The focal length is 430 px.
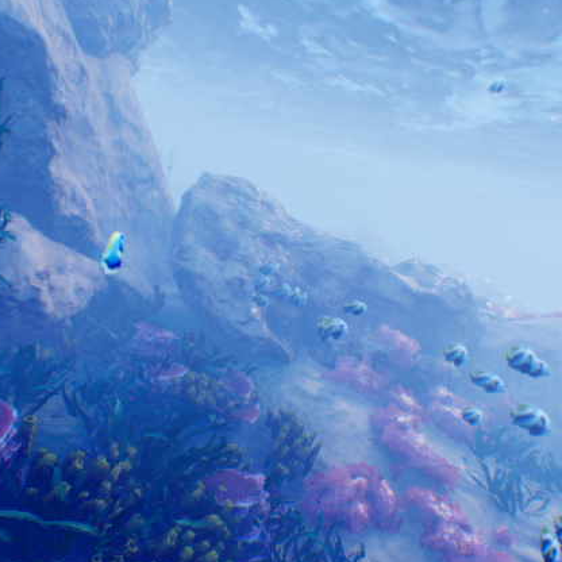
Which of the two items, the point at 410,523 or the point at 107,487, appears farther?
the point at 410,523

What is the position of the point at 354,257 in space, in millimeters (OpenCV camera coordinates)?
(2573, -873, 15117)

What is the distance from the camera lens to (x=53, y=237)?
34.8 ft

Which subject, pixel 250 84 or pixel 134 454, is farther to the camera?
pixel 250 84

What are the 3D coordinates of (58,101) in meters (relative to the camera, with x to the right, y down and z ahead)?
(-4.83, -3.91, 9.15)

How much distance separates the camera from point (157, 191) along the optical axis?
51.4 ft

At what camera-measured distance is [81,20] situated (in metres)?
12.1

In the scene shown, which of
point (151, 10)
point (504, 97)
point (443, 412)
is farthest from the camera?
point (504, 97)

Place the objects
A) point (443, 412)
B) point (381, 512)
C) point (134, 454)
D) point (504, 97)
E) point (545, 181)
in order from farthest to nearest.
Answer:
1. point (545, 181)
2. point (504, 97)
3. point (443, 412)
4. point (381, 512)
5. point (134, 454)

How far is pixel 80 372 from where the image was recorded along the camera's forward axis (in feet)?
31.0

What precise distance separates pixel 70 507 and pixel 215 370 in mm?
4464

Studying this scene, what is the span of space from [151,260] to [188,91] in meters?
30.1

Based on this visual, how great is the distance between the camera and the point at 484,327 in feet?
56.7

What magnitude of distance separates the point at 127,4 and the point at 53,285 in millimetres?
9465

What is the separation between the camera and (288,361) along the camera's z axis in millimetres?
12107

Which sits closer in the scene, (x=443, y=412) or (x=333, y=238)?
(x=443, y=412)

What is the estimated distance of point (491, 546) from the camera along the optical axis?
7.54 m

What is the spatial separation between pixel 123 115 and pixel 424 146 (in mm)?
29602

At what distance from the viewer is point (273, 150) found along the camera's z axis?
71.6 m

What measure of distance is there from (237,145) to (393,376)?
71.8m

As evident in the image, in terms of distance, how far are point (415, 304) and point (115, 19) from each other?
1352 centimetres

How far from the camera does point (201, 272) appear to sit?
12454 millimetres

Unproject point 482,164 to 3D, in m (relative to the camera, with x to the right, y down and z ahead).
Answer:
(18.29, -10.69, 38.55)
